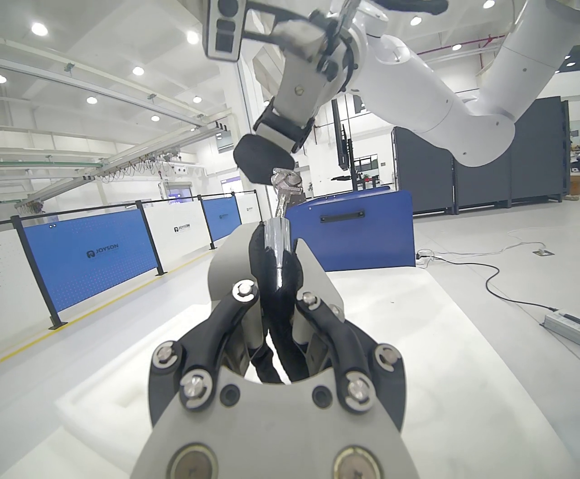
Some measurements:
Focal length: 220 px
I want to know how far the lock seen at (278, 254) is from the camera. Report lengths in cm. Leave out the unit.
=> 12.5
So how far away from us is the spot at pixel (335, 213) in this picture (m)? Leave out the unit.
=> 0.707
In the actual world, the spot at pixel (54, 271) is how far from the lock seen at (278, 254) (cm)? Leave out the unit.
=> 312.1
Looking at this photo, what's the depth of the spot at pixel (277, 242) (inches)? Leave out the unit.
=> 5.1
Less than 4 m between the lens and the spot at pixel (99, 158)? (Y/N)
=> N
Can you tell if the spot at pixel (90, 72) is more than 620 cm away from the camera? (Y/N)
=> N
